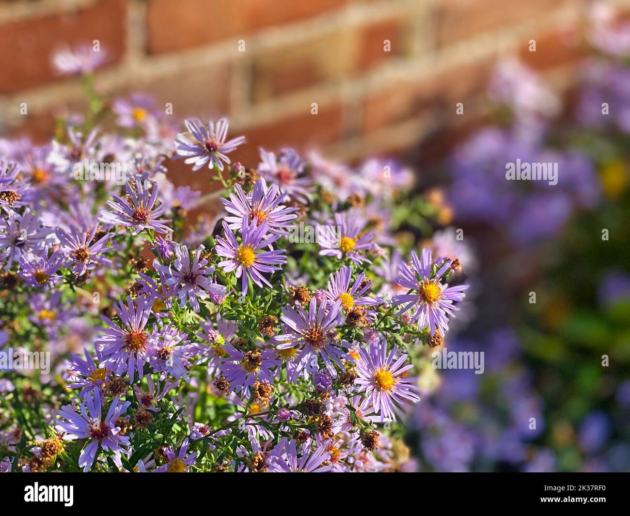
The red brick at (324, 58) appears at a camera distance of 127.8 cm.
